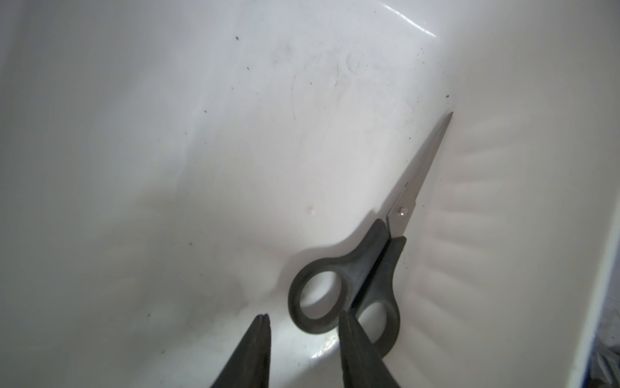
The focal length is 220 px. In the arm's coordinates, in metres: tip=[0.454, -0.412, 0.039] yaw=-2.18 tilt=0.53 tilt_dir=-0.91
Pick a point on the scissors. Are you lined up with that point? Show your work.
Scissors: pixel (365, 268)
Going straight down, the gripper lands at: (301, 307)
Offset right in the picture: about 0.035 m
Offset up in the picture: about 0.017 m
Picture right, in the arm's axes = (cos(yaw), sin(yaw)) = (cos(-2.18), sin(-2.18)) = (-0.572, -0.820)
Picture up, in the arm's axes = (-sin(yaw), cos(yaw)) = (0.820, -0.572)
Move = offset right * picture right + offset up * picture up = 0.035 * (-0.572, -0.820) + 0.017 * (0.820, -0.572) = (-0.006, -0.038) m
Target = tip + move = (0.454, -0.412) + (-0.006, -0.038) = (0.448, -0.450) m
Distance to move = sqrt((-0.006)^2 + (-0.038)^2) = 0.038 m
Lined up (within 0.02 m)? 0.038 >= 0.02, so no
